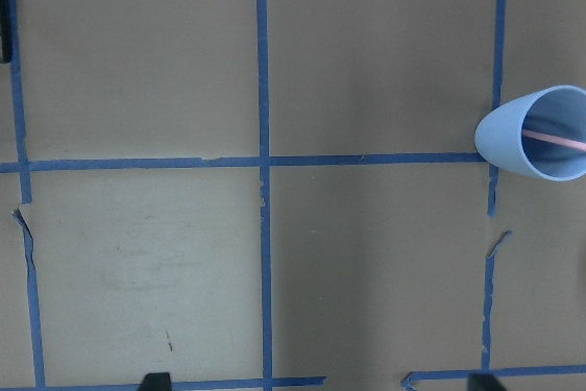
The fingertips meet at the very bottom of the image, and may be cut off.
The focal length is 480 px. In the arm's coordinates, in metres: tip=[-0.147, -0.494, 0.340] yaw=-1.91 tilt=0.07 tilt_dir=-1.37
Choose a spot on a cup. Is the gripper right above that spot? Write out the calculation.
Cup: pixel (505, 135)
Where the gripper would land: (273, 240)
Gap right in the picture ≈ 0.204 m
Gap up in the picture ≈ 0.100 m
Picture right, in the arm's axes = (cos(yaw), sin(yaw)) = (cos(-1.91), sin(-1.91)) = (-0.333, -0.943)
Picture up, in the arm's axes = (-sin(yaw), cos(yaw)) = (0.943, -0.333)
Move = gap right × picture right + gap up × picture up = 0.204 × (-0.333, -0.943) + 0.100 × (0.943, -0.333) = (0.026, -0.226) m
Target = tip + move = (-0.147, -0.494) + (0.026, -0.226) = (-0.121, -0.720) m
Distance to move = √(0.026² + (-0.226)²) = 0.227 m
Lined up (within 0.02 m)? 0.227 ≥ 0.02, so no
